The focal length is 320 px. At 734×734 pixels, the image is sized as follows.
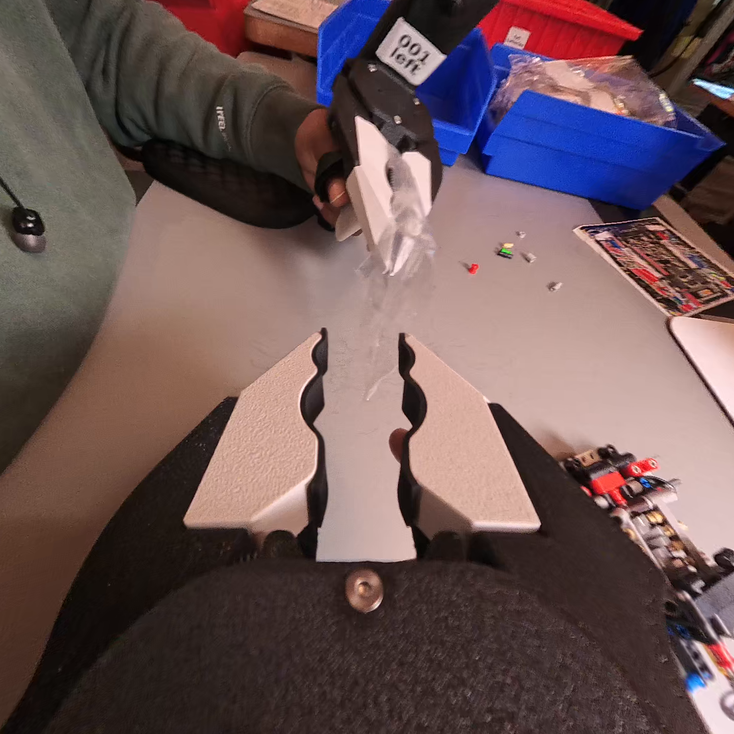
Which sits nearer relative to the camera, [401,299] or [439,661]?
[439,661]

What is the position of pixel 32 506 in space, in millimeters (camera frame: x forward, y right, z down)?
(160, -166, 69)

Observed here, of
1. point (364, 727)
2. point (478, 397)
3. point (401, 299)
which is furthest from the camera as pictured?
point (401, 299)

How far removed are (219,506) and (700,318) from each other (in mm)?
518

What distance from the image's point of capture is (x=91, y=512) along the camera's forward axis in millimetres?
164

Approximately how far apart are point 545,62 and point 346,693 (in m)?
0.73

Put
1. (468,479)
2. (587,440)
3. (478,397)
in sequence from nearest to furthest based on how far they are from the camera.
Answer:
(468,479) < (478,397) < (587,440)

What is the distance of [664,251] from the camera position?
0.44 m

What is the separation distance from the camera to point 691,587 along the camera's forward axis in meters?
0.15

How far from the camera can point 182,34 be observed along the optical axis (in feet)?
0.93

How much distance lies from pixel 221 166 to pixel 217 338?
201mm

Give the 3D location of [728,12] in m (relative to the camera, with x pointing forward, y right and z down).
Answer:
(3.476, 3.955, -3.879)

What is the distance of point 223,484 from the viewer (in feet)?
0.23

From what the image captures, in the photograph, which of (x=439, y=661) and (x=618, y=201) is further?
(x=618, y=201)

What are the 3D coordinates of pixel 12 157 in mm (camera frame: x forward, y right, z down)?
(176, -195, -116)

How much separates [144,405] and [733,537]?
1.321ft

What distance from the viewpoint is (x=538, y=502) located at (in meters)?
0.07

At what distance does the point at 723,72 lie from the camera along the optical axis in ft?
13.14

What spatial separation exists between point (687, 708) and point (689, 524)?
26.4 cm

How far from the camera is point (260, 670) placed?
42 mm

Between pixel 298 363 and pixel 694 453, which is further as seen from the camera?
pixel 694 453

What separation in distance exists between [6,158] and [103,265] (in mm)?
71

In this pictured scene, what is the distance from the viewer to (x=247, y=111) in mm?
276
